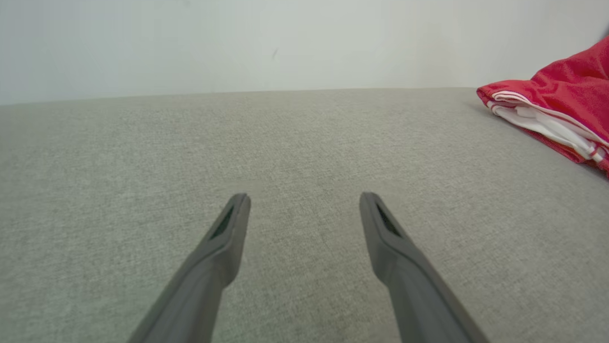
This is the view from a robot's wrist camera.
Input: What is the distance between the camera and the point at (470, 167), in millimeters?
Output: Roughly 237 mm
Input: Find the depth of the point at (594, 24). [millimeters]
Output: Roughly 935 mm
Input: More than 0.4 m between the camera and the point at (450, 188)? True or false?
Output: False
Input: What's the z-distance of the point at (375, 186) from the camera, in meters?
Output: Roughly 0.193 m
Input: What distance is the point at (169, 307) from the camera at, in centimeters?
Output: Roughly 6.0 cm
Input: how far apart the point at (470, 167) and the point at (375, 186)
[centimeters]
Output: Roughly 10.3 cm
